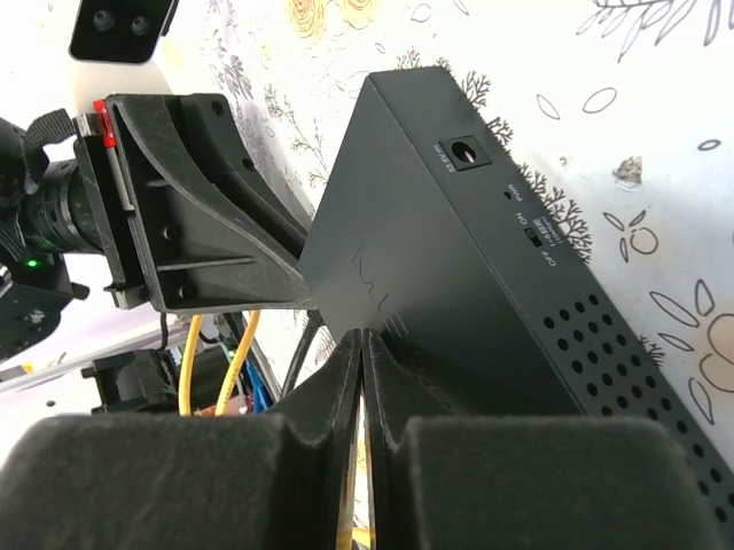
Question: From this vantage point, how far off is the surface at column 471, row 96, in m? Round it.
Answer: 0.12 m

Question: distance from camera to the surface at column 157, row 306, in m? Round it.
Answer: 0.22 m

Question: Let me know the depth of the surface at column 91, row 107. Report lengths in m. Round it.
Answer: 0.20 m

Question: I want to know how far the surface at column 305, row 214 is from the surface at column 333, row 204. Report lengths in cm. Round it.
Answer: 10 cm

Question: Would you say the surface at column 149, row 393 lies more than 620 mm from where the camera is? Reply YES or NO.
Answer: NO

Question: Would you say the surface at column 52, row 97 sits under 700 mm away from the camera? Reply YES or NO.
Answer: YES

